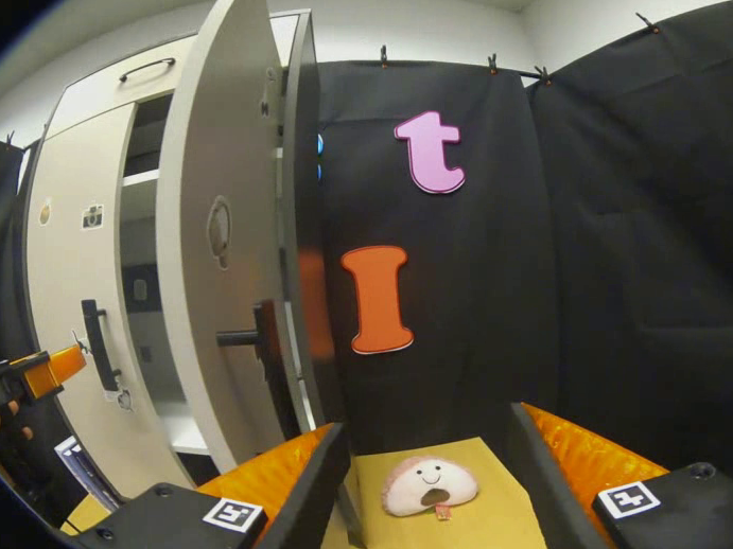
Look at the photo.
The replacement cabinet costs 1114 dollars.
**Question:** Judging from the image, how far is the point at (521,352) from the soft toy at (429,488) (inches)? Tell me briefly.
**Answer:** Around 26.2 inches.

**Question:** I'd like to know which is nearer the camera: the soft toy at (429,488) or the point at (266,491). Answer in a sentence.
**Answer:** The point at (266,491) is closest.

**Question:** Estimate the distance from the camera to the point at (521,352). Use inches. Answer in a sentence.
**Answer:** I'd say 39.5 inches.

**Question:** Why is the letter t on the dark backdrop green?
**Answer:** The letter t is not green; it is pink.

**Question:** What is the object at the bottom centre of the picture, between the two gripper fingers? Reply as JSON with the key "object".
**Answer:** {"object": "plush toy"}

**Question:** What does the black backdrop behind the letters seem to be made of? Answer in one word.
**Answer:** Fabric

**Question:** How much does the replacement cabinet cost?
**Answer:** The replacement cabinet costs 1114 dollars.

